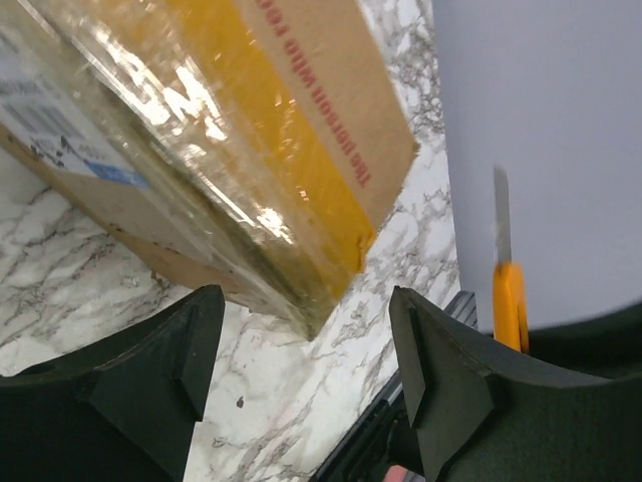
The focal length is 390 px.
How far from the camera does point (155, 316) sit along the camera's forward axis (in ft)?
0.354

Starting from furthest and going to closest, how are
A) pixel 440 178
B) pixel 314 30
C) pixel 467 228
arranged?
pixel 467 228 → pixel 440 178 → pixel 314 30

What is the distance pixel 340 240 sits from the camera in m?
0.178

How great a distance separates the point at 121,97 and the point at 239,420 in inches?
11.29

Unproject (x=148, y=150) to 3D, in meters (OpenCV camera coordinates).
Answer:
(-0.052, -0.028, 0.115)

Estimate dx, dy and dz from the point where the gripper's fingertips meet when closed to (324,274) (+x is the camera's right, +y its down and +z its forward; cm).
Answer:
(0.7, -0.6, 2.3)

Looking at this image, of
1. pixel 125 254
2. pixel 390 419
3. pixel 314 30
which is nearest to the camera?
pixel 314 30

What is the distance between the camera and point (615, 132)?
48.7 centimetres

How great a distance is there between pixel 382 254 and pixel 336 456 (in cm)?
23.4

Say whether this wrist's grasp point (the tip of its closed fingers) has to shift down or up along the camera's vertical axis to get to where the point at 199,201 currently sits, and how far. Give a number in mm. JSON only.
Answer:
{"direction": "up", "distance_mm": 33}

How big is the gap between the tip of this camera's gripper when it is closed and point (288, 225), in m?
0.028

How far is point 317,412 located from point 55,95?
14.58 inches

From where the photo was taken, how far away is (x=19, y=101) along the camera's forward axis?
130 millimetres

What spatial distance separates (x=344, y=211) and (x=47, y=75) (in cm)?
11.6

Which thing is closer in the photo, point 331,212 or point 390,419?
point 331,212

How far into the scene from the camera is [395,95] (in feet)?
0.673

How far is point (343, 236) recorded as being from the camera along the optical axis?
18.0cm

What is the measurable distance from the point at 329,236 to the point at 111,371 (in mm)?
112

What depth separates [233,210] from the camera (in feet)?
0.440

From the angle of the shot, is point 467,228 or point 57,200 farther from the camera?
point 467,228

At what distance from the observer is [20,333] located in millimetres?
206

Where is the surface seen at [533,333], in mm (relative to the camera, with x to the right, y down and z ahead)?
(126, 53, 235)

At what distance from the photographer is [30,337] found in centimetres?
20.9

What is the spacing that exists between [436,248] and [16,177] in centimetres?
51.8

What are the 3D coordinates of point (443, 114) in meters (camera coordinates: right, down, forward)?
(0.181, -0.198, 0.593)

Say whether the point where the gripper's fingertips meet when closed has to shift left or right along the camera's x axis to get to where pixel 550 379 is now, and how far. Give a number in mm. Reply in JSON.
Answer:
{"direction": "right", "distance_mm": 44}

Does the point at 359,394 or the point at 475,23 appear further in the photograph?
the point at 475,23
